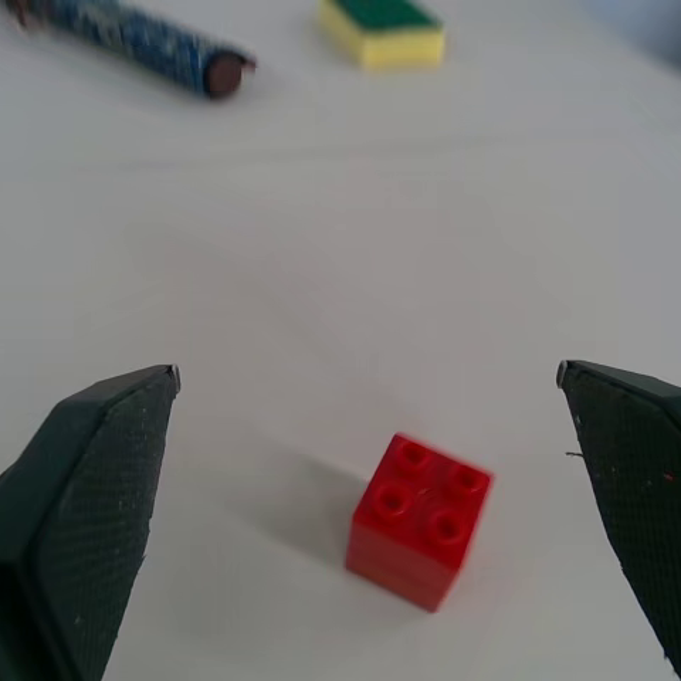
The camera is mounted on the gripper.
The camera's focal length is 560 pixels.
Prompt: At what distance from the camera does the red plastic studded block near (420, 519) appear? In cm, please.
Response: 15.0 cm

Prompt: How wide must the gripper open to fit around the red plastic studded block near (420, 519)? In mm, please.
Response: 31 mm

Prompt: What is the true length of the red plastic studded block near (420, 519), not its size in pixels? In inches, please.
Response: 1.7 in

